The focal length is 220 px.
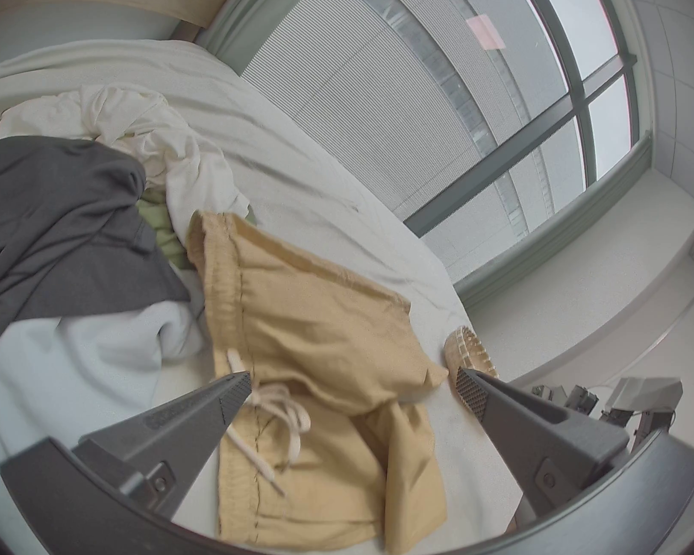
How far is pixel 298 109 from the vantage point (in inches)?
35.61

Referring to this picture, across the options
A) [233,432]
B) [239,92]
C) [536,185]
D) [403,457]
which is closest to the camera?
[233,432]

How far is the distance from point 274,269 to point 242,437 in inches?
5.63

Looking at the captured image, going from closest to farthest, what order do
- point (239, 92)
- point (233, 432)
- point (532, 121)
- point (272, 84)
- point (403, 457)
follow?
point (233, 432), point (403, 457), point (239, 92), point (272, 84), point (532, 121)

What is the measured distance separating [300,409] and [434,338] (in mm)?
505

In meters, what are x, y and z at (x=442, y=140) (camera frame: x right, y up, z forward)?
(0.558, 0.793, 1.089)

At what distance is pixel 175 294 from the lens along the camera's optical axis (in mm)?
155

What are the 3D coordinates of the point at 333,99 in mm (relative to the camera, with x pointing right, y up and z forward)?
(-66, 874, 894)

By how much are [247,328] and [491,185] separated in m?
1.585

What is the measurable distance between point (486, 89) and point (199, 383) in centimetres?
162.4

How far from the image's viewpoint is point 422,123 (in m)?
1.012

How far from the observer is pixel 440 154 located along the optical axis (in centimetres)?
114.9

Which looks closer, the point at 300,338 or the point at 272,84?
the point at 300,338

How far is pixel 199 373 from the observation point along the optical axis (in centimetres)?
15.9

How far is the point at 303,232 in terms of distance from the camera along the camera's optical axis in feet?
1.294

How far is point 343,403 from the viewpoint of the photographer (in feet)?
0.572

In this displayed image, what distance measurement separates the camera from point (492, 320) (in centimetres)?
171.8

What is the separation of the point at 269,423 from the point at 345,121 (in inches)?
48.62

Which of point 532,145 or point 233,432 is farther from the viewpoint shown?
point 532,145

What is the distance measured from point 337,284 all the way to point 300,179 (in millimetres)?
297

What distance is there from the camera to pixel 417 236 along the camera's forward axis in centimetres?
138.1

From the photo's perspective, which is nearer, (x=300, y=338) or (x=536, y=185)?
(x=300, y=338)

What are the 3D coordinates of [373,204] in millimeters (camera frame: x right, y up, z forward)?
(125, 344, 997)
